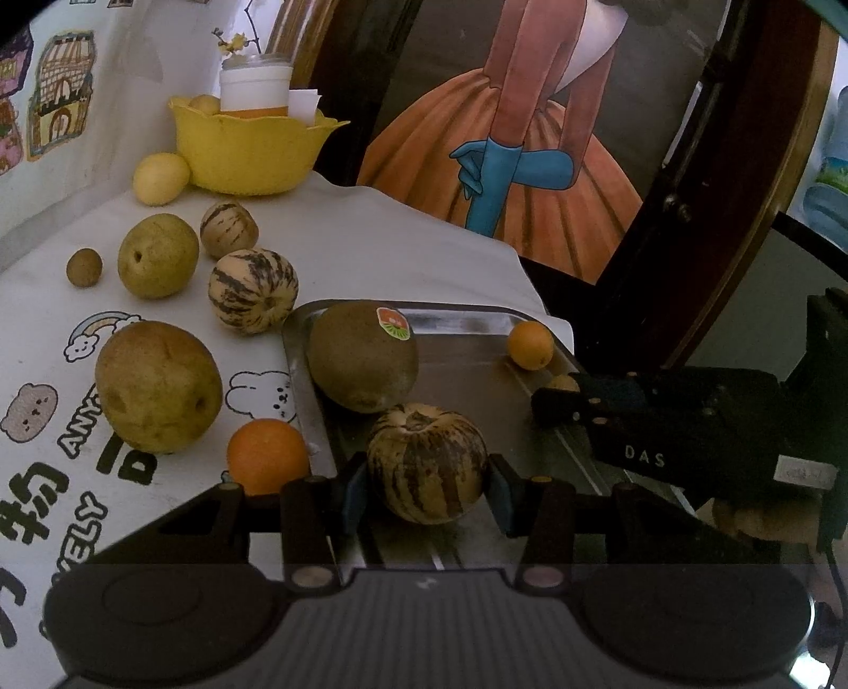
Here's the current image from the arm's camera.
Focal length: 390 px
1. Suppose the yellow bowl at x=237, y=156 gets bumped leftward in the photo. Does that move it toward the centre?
no
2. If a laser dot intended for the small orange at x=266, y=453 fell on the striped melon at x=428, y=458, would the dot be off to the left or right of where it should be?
right
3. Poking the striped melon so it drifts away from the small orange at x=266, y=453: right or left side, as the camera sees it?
left
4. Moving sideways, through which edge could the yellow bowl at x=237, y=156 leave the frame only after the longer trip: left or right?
right
